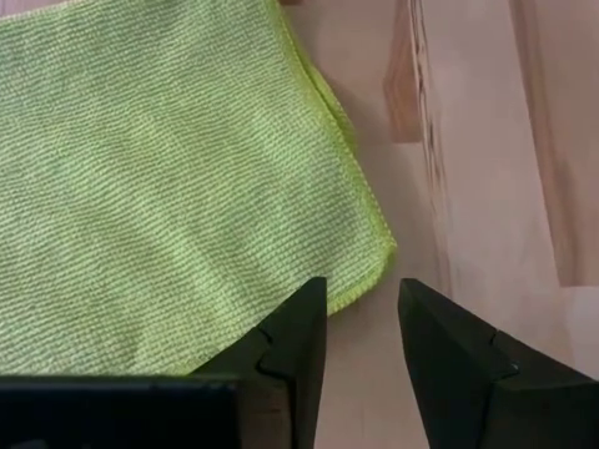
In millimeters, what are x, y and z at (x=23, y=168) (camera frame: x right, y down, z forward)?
(-93, -19, 144)

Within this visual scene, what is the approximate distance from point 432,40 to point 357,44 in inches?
1.18

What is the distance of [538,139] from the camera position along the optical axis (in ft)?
0.48

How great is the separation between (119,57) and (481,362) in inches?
6.06

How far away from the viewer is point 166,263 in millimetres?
134

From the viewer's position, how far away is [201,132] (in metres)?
0.14

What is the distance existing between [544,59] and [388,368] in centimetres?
13.5

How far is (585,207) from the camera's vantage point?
140mm

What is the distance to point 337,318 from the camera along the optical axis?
0.13 metres

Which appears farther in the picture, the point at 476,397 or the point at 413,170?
the point at 413,170

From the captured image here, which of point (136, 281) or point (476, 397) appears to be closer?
point (476, 397)

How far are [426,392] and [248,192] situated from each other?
0.273 ft

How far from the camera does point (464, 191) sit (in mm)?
142

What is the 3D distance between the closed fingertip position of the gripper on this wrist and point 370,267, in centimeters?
2.1

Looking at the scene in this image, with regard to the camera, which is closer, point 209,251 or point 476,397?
point 476,397

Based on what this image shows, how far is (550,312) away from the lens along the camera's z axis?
0.13 meters

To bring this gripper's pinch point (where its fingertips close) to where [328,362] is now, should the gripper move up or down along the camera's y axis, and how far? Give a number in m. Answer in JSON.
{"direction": "down", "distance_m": 0.024}

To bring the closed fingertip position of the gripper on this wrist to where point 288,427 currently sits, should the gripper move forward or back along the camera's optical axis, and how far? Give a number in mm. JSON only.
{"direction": "back", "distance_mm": 54}

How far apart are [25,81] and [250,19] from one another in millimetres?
83

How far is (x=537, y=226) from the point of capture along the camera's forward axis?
0.14m

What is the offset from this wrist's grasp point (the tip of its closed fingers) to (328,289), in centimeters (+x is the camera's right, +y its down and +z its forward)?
(-1.0, 0.1, 1.9)

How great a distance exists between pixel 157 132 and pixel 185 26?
0.04 m

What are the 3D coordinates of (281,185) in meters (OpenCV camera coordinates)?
(-0.006, -0.013, 0.136)

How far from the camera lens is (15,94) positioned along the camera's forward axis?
150 mm

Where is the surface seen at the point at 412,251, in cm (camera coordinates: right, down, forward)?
(3.9, 0.9, 13.7)
